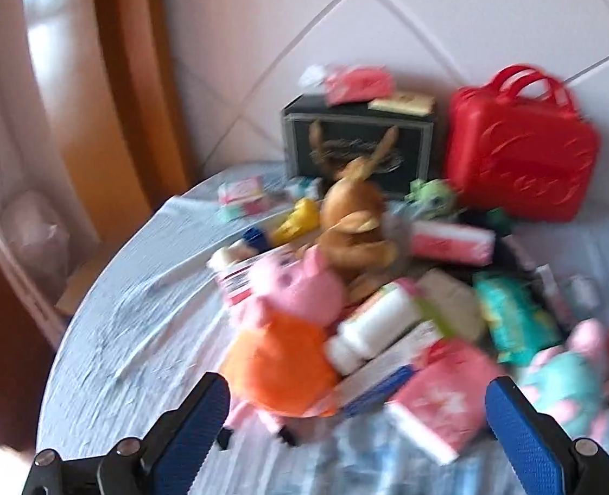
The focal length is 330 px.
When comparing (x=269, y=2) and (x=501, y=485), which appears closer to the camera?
(x=501, y=485)

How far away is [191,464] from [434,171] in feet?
1.98

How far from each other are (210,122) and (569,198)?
0.83m

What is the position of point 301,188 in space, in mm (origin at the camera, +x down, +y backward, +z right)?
(-114, -642, -7)

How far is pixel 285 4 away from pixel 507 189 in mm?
575

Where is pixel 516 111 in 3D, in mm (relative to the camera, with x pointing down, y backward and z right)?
(-234, -430, 331)

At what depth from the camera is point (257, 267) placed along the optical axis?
402 mm

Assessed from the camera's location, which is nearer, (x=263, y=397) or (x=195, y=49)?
(x=263, y=397)

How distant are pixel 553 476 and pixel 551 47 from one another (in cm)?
75.2

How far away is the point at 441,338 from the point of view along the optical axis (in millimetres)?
321

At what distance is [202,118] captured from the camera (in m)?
0.79

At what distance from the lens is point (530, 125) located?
1.423ft

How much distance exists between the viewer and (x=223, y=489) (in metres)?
0.28

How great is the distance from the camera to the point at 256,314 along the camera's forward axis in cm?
34.3

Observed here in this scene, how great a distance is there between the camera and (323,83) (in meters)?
0.56

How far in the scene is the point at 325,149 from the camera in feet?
1.98

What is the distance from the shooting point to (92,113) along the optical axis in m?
0.66

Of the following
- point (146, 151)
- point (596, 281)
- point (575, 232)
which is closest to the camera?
point (596, 281)

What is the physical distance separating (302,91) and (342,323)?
1.676 ft

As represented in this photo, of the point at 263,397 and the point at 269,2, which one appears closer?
the point at 263,397

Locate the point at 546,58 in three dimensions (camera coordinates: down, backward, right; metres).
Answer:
(-0.410, -0.469, 0.466)

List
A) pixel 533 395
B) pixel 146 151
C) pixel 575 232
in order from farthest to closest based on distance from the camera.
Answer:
pixel 146 151 > pixel 575 232 > pixel 533 395

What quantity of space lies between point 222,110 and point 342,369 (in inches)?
26.90
